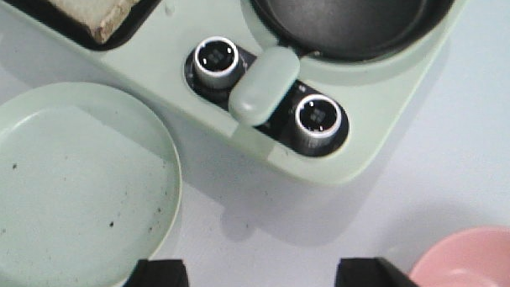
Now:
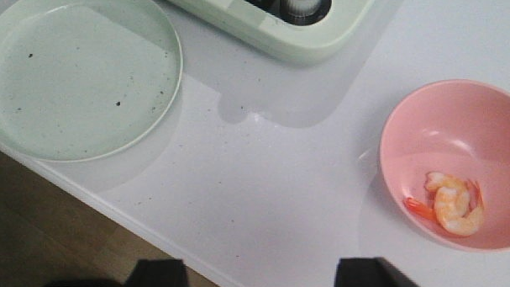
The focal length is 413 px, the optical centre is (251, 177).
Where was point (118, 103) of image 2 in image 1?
[111, 224]
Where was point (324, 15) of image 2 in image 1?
[339, 144]
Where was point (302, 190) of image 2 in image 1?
out of view
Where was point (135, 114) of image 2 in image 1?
[130, 236]
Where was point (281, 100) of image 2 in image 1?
[290, 217]
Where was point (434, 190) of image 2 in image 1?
out of view
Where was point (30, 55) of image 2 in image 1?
[14, 166]
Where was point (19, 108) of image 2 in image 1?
[4, 230]
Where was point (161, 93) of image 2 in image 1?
[159, 210]
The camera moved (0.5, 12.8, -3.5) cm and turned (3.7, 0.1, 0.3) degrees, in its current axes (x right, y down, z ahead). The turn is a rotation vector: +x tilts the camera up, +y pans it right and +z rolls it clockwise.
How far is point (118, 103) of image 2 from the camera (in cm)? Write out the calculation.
In image 1: (111, 224)
Lens distortion: small
Without the rotation = (111, 224) rotated by (-3.7, -0.1, -0.3) degrees = (109, 252)
Disparity in y = 252 - 103 = 149 px
Pixels from centre = 252 - 177 = 75 px
Depth = (focal length * move down - pixels from centre * move ahead) / disparity = (413 * 12.8 - 75 * (-3.5)) / 149 = (5286.4 - (-262.5)) / 149 = 5548.9 / 149 = 37.2 cm
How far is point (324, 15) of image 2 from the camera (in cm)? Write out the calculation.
In image 1: (339, 144)
Lens distortion: small
Without the rotation = (339, 144) rotated by (-3.7, -0.1, -0.3) degrees = (338, 170)
Disparity in y = 170 - 15 = 155 px
Pixels from centre = 170 - 177 = -7 px
Depth = (focal length * move down - pixels from centre * move ahead) / disparity = (413 * 12.8 - (-7) * (-3.5)) / 155 = (5286.4 - 24.5) / 155 = 5261.9 / 155 = 33.9 cm
